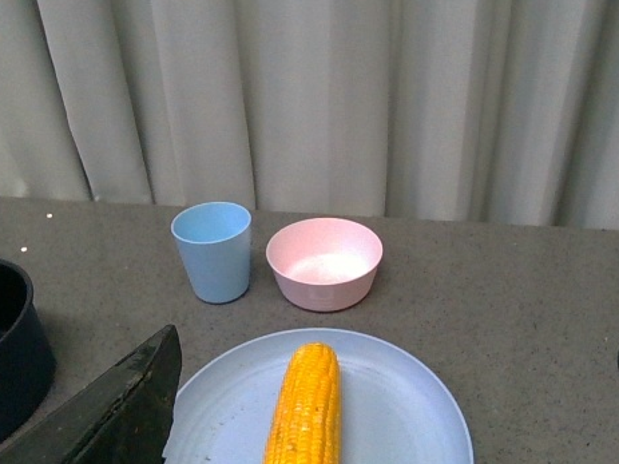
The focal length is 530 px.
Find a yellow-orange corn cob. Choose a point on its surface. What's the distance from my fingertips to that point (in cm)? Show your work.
Where the fingertips would meet: at (387, 338), depth: about 10.0 cm
Yellow-orange corn cob: at (298, 440), depth: about 34.5 cm
Ahead = object depth - fingertip depth = 34.5 - 10.0 = 24.5 cm
Right of the fingertips: about -3.8 cm
Down from the fingertips: about 12.2 cm
Total distance = sqrt(ahead^2 + right^2 + down^2) = sqrt(24.5^2 + (-3.8)^2 + 12.2^2) = 27.6 cm
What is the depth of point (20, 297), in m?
0.463
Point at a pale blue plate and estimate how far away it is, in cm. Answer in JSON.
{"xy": [419, 428], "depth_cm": 40.5}
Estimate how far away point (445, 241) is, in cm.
65.5
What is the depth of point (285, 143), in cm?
67.7
